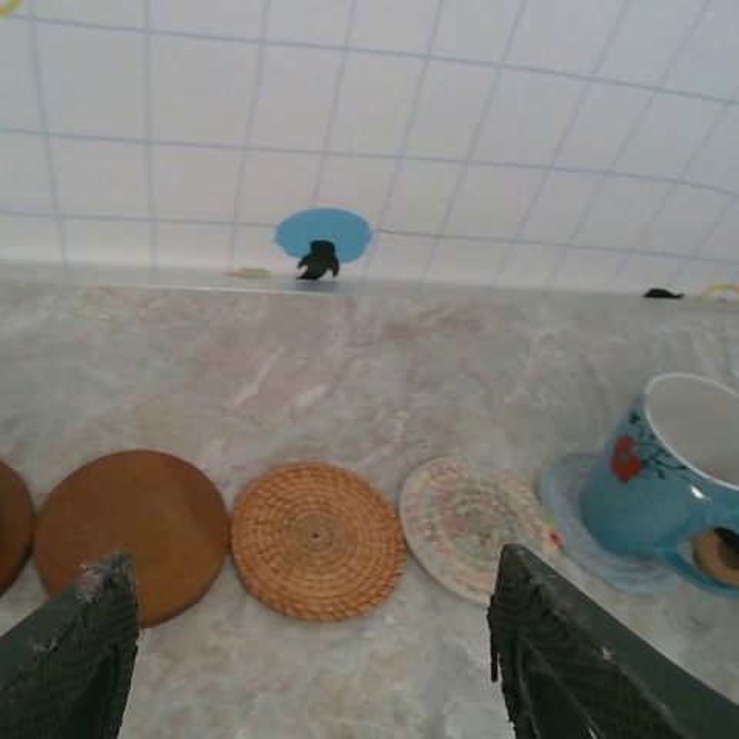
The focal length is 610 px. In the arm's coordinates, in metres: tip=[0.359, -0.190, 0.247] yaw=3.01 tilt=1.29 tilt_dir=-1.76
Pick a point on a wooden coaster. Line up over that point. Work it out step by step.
Wooden coaster: at (145, 504)
Spot straight below the gripper: below the picture
Gap right in the picture ≈ -0.059 m
Gap up in the picture ≈ 0.158 m
Picture right, in the arm's axes = (cos(yaw), sin(yaw)) = (cos(3.01), sin(3.01)) = (-0.991, 0.131)
Picture up, in the arm's axes = (-sin(yaw), cos(yaw)) = (-0.131, -0.991)
Move = gap right * picture right + gap up * picture up = -0.059 * (-0.991, 0.131) + 0.158 * (-0.131, -0.991) = (0.038, -0.164) m
New position = tip + move = (0.359, -0.190) + (0.038, -0.164) = (0.397, -0.354) m
Distance to move = sqrt(0.038^2 + (-0.164)^2) = 0.168 m
Lined up to begin with (within 0.02 m)? 0.168 >= 0.02, so no
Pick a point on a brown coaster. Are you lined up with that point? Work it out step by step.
Brown coaster: at (319, 550)
Spot straight below the gripper: below the picture
Gap right in the picture ≈ 0.046 m
Gap up in the picture ≈ 0.139 m
Picture right, in the arm's axes = (cos(yaw), sin(yaw)) = (cos(3.01), sin(3.01)) = (-0.991, 0.131)
Picture up, in the arm's axes = (-sin(yaw), cos(yaw)) = (-0.131, -0.991)
Move = gap right * picture right + gap up * picture up = 0.046 * (-0.991, 0.131) + 0.139 * (-0.131, -0.991) = (-0.064, -0.132) m
New position = tip + move = (0.359, -0.190) + (-0.064, -0.132) = (0.295, -0.322) m
Distance to move = sqrt((-0.064)^2 + (-0.132)^2) = 0.147 m
Lined up (within 0.02 m)? 0.147 >= 0.02, so no
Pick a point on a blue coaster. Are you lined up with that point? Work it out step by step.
Blue coaster: at (638, 576)
Spot straight below the gripper: below the picture
Gap right in the picture ≈ 0.250 m
Gap up in the picture ≈ 0.136 m
Picture right, in the arm's axes = (cos(yaw), sin(yaw)) = (cos(3.01), sin(3.01)) = (-0.991, 0.131)
Picture up, in the arm's axes = (-sin(yaw), cos(yaw)) = (-0.131, -0.991)
Move = gap right * picture right + gap up * picture up = 0.250 * (-0.991, 0.131) + 0.136 * (-0.131, -0.991) = (-0.266, -0.102) m
New position = tip + move = (0.359, -0.190) + (-0.266, -0.102) = (0.093, -0.292) m
Distance to move = sqrt((-0.266)^2 + (-0.102)^2) = 0.285 m
Lined up (within 0.02 m)? 0.285 >= 0.02, so no
